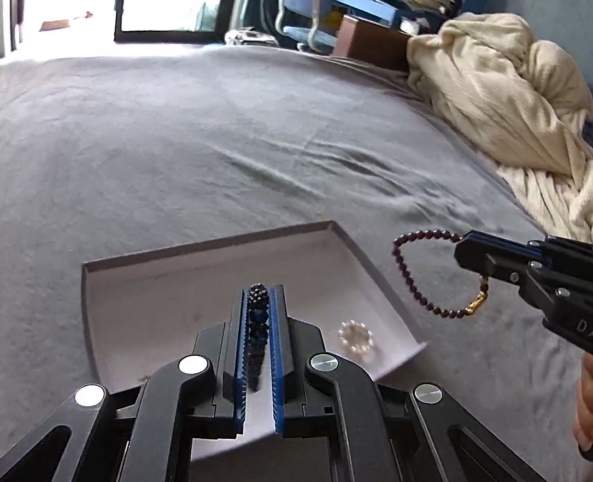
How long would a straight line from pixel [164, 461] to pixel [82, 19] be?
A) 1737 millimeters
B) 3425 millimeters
B)
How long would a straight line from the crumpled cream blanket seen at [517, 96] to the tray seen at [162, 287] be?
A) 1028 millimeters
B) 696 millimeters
A)
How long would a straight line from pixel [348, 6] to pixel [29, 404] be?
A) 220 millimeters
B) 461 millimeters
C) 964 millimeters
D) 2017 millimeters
D)
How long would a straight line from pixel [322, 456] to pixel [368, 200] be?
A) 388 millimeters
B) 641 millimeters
A)
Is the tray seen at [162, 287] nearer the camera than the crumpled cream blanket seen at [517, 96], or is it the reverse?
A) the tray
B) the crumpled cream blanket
A)
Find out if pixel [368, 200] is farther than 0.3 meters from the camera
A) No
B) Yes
B)
